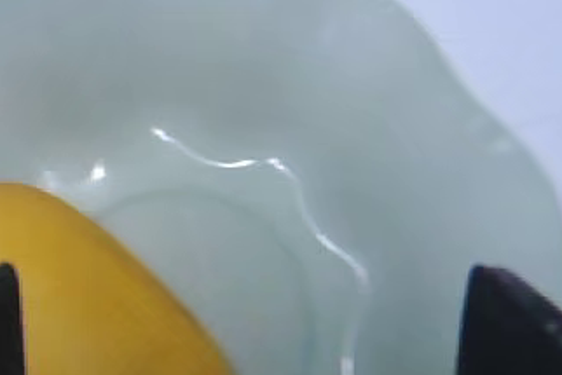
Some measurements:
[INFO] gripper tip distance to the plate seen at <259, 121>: 162 mm
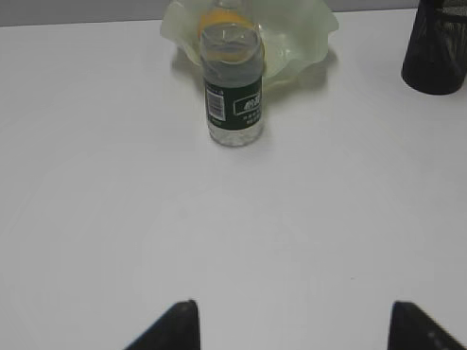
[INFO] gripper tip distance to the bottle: 361 mm
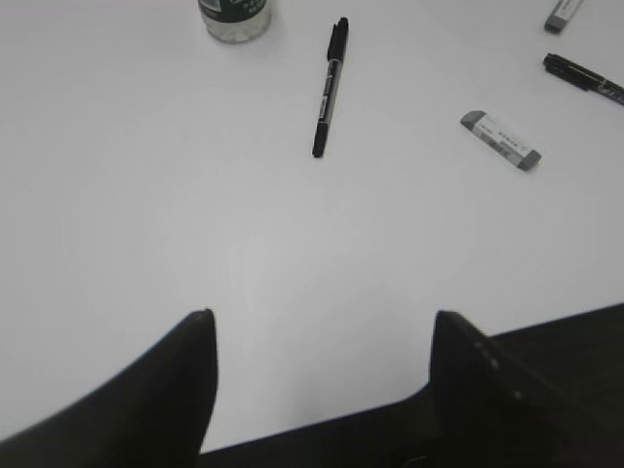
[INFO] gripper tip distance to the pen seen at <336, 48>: 340 mm
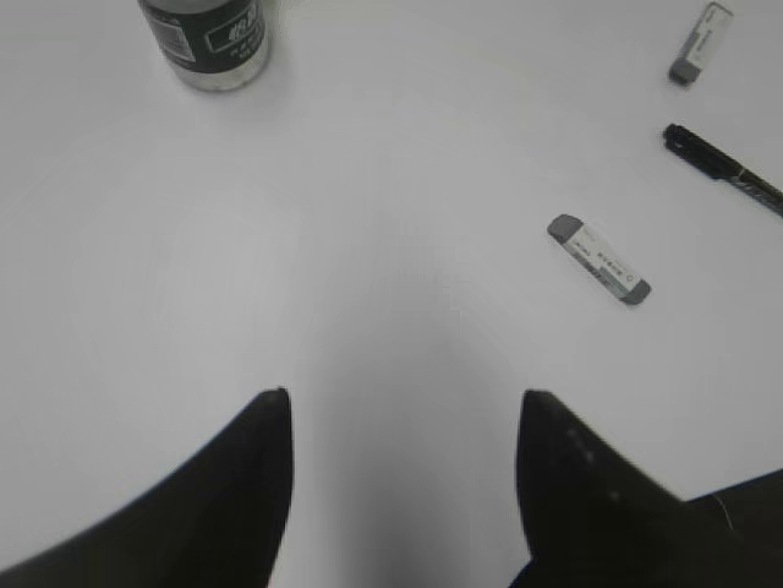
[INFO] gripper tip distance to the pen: 318 mm
